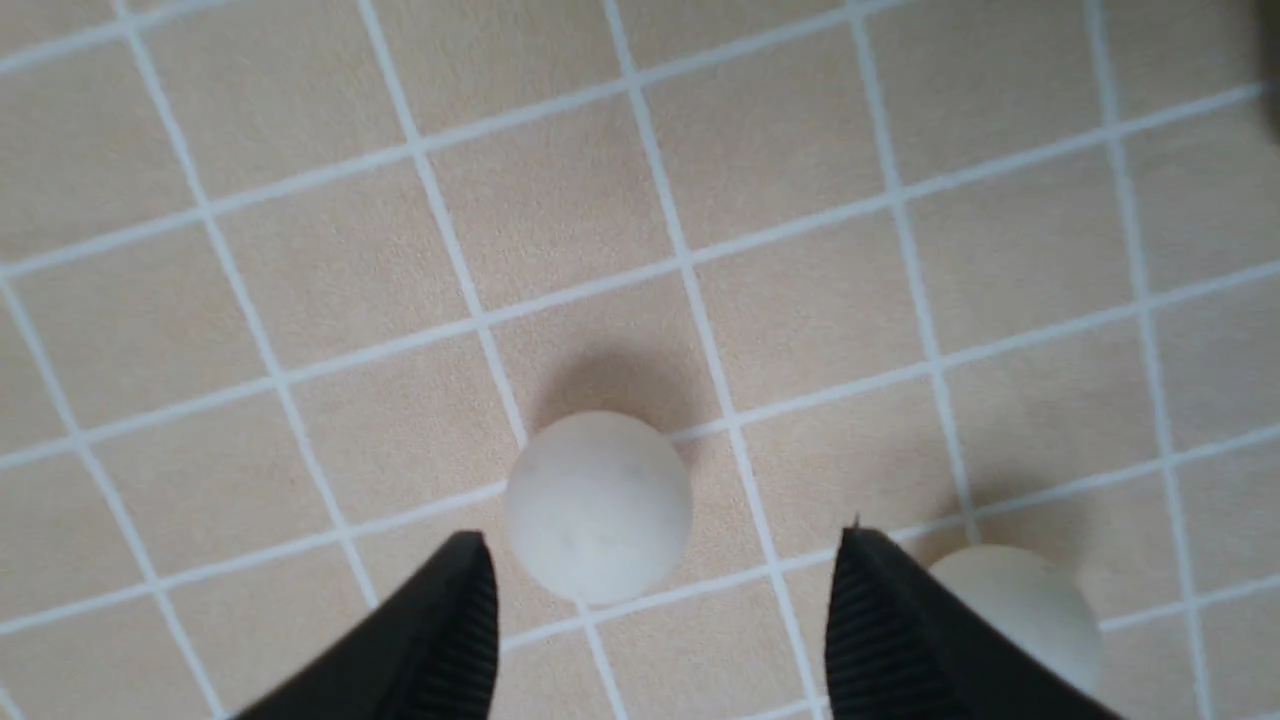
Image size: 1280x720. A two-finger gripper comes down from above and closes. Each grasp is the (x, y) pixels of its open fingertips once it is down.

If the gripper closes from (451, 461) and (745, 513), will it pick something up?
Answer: Yes

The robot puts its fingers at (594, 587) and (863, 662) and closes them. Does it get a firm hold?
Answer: No

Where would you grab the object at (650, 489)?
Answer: [[466, 473], [735, 486]]

